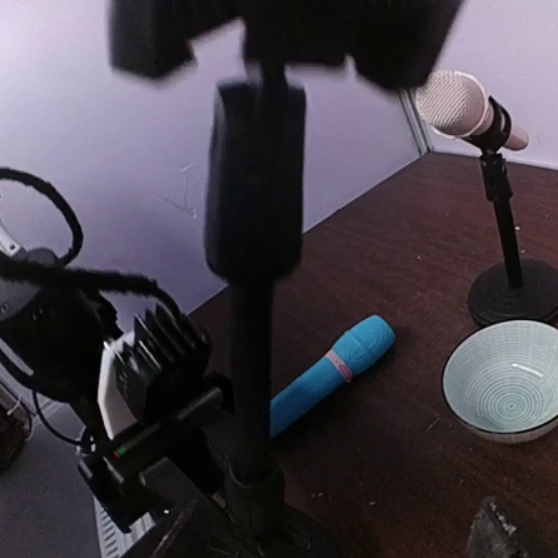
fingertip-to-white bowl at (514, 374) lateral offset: Right: 15cm
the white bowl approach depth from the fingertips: 21cm
